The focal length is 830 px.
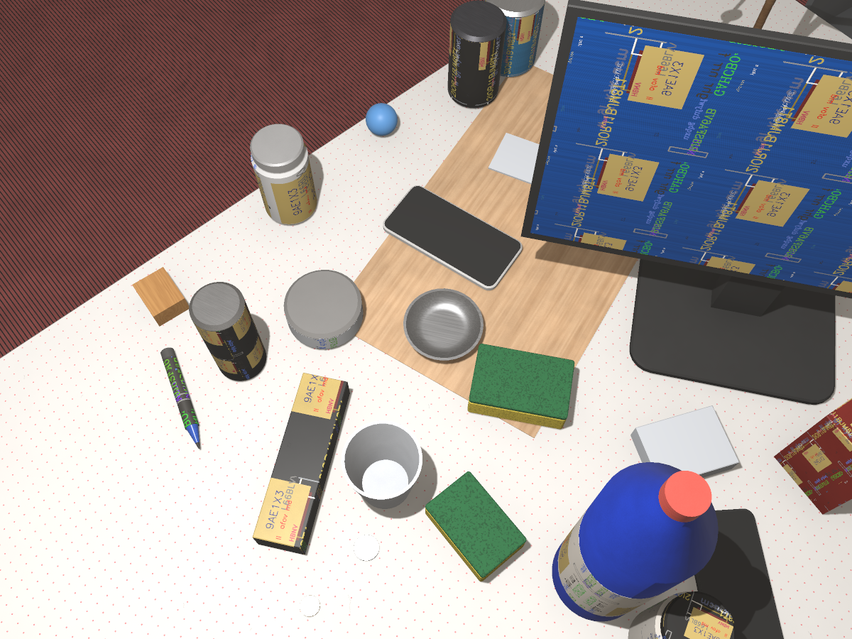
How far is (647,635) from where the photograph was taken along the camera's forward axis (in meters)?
0.716

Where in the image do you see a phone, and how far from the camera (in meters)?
(453, 237), 0.973 meters

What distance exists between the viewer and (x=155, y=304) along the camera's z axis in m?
0.915

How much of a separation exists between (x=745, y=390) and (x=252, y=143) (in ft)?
1.946

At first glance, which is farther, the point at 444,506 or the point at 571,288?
the point at 571,288

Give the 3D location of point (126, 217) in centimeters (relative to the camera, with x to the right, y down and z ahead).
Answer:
(-66.0, -22.5, 183.5)

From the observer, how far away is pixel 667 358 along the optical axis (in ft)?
2.968

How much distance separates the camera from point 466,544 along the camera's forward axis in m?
0.797

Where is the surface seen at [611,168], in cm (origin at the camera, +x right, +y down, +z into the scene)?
(16.5, -13.4, 74.1)

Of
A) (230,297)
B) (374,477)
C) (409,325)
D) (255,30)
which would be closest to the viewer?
(230,297)

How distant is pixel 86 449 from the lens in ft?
2.846

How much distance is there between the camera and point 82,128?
1.942 metres

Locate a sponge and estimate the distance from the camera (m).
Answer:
[475,526], 0.805 m

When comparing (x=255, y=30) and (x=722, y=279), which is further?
(x=255, y=30)

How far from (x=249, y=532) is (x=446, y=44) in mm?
1542

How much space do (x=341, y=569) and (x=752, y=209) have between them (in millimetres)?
514

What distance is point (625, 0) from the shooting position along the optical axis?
115.6 centimetres

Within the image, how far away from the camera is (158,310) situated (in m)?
0.912

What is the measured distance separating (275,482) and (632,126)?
0.471 metres
